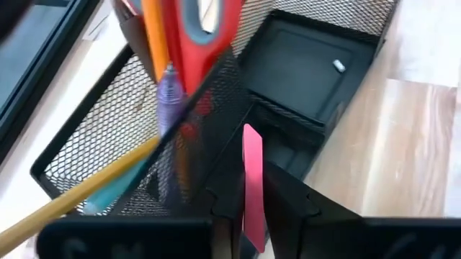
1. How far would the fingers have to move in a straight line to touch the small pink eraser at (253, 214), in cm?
approximately 2.3 centimetres
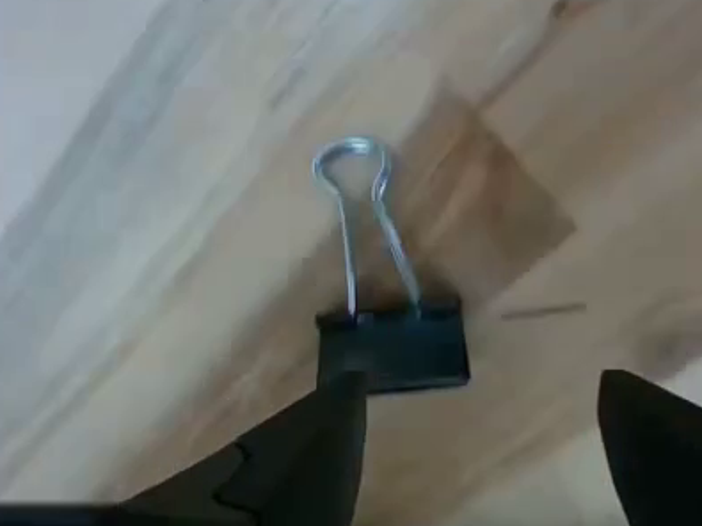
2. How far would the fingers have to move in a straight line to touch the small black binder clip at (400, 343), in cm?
approximately 2.6 centimetres
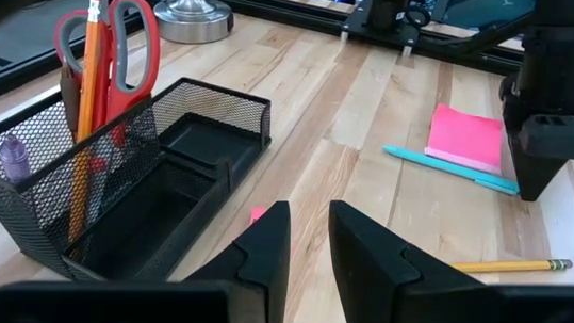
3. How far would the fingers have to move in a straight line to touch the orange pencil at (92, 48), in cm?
approximately 19.5 centimetres
